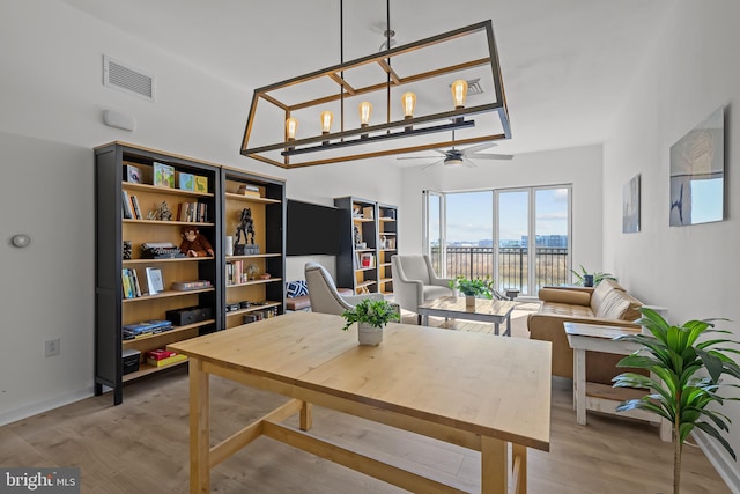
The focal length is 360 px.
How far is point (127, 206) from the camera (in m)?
2.756
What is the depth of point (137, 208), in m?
2.838
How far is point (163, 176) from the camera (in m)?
3.012
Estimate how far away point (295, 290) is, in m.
4.691
